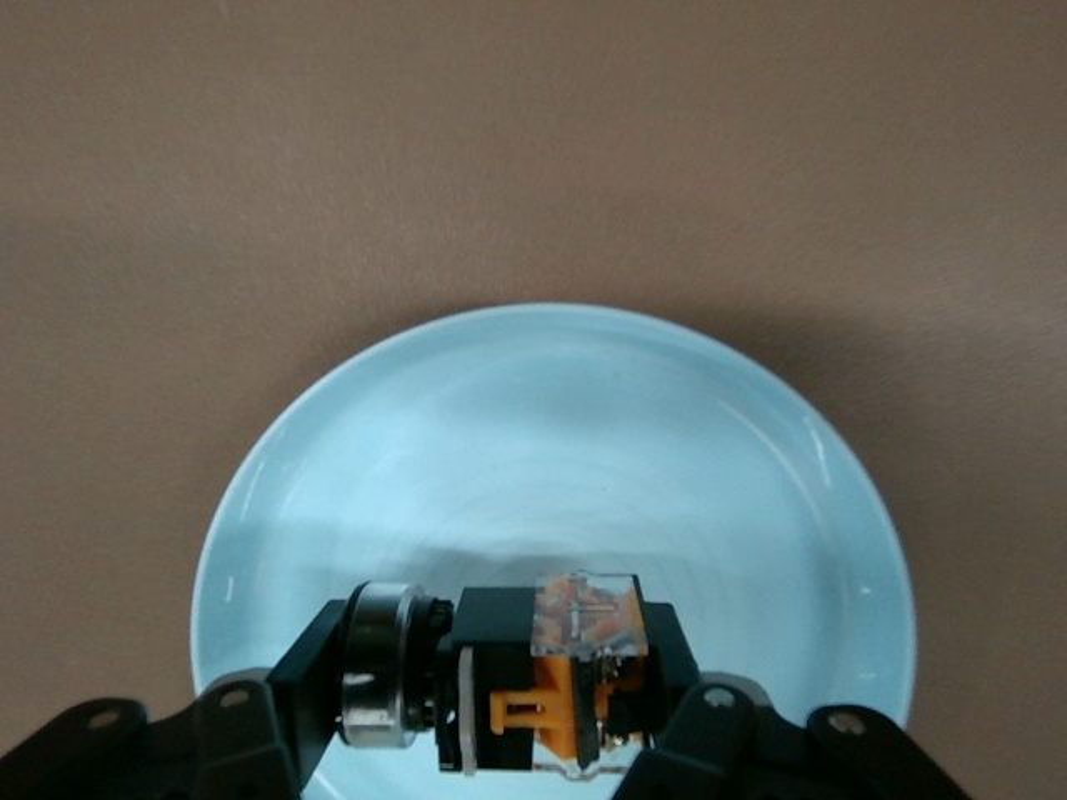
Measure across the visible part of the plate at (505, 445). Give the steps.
Physical span ≈ 16.6 cm
Opposite edges: (228, 489), (891, 524)
Span in the image = √((891 - 228)² + (524 - 489)²) = 664 px
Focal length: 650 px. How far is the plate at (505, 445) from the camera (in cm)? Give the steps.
Depth = focal length × physical span / span in the image = 650 × 16.6 / 664 = 16.3 cm
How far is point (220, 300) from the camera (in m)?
0.175
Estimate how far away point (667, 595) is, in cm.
17.9
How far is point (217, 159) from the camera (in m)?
0.169
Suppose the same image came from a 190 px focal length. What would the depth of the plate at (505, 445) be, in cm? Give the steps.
Depth = focal length × physical span / span in the image = 190 × 16.6 / 664 = 4.8 cm
